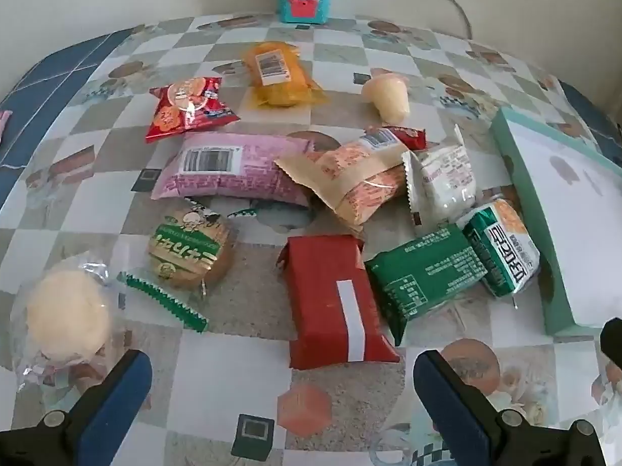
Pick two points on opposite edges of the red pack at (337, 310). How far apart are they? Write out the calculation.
True span ≈ 6.9 cm
Edge pixels: (329, 235), (344, 362)
Span in the image = √((344 - 329)² + (362 - 235)²) = 128 px
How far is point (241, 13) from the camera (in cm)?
39.0
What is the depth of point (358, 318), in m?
0.15
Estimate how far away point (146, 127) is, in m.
0.26
